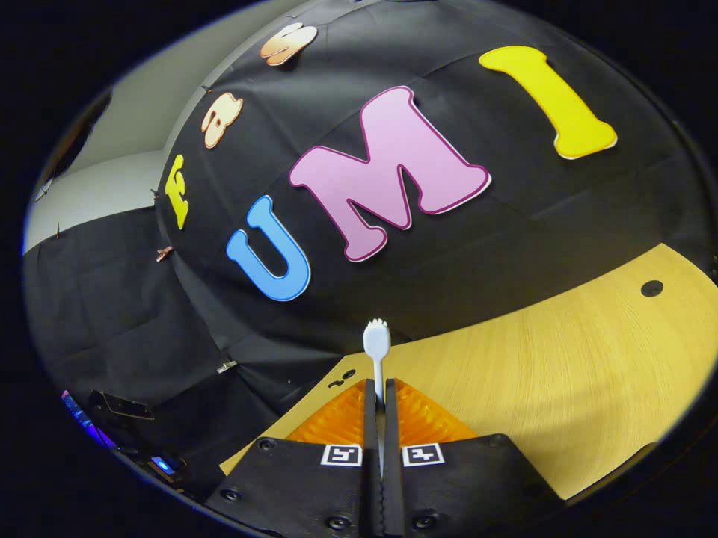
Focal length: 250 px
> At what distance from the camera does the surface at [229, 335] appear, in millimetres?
891 mm
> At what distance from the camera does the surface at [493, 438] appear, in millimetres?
52 mm
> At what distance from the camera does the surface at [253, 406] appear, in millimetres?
871 mm
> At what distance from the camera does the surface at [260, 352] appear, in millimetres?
862 mm
